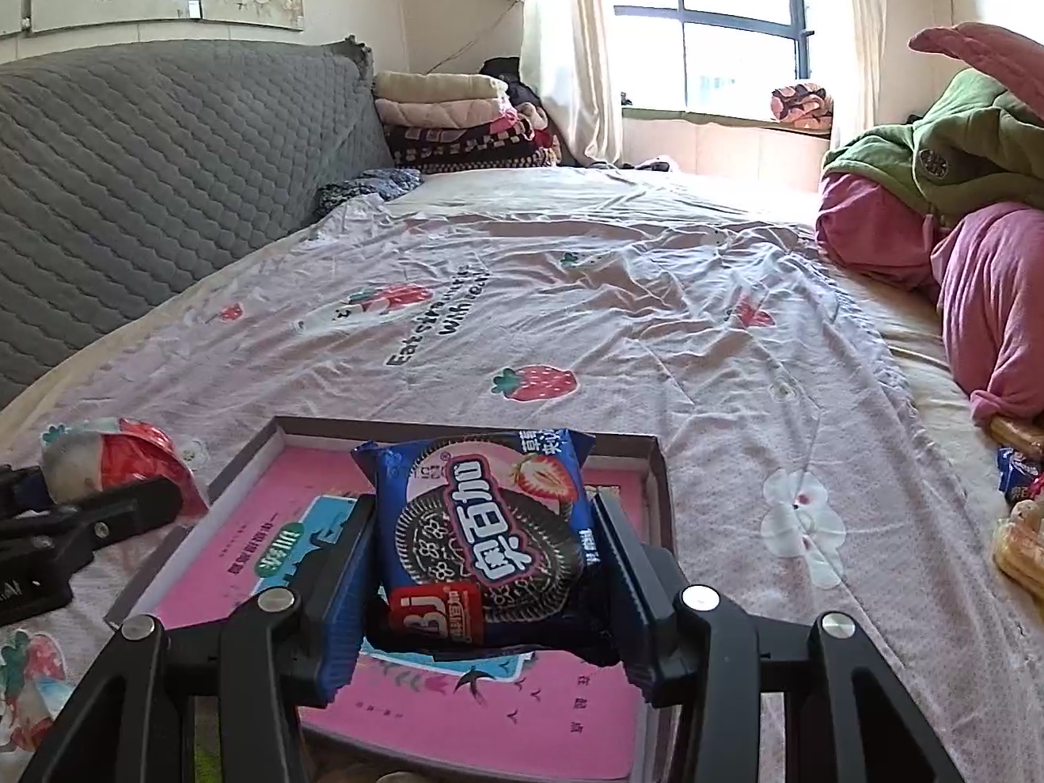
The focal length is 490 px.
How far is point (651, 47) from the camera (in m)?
2.573
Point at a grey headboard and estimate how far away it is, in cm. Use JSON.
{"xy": [140, 170], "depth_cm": 70.4}
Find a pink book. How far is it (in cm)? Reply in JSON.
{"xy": [549, 717], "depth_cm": 18.1}
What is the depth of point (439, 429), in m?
0.349
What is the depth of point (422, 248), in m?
0.782
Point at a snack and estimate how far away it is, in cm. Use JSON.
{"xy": [484, 520], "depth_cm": 10.3}
